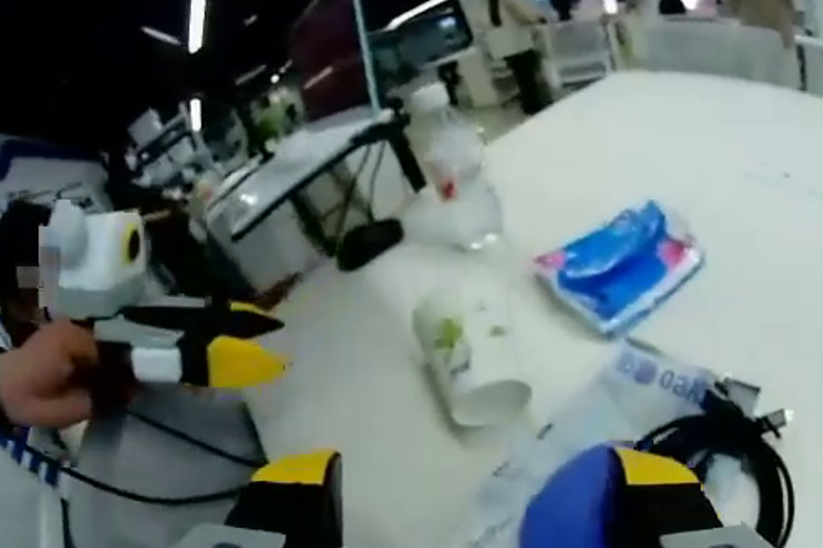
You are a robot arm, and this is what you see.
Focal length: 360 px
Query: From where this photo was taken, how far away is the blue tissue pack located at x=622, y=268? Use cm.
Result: Depth: 26.2 cm.
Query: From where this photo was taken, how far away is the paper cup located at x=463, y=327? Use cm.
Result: Depth: 21.7 cm.
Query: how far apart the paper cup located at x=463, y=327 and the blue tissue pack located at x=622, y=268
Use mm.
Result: Roughly 140 mm in a straight line.
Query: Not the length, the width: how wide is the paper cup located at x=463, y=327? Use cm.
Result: 5.3 cm or so.
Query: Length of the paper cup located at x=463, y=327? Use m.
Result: 0.090 m.
